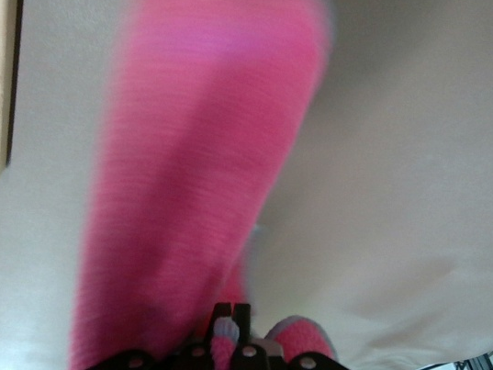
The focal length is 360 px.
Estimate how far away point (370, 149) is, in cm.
31.3
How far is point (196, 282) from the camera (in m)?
0.143
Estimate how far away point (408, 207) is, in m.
0.375
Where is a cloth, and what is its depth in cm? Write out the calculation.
Position in the image: (199, 158)
Opposite edges: (100, 159), (267, 193)
Size in pixels = sqrt((267 - 100)^2 + (193 - 159)^2) = 170 px
Actual size: about 9.1 cm
Distance = focal length * actual size / size in pixels = 360 * 9.1 / 170 = 19.3 cm
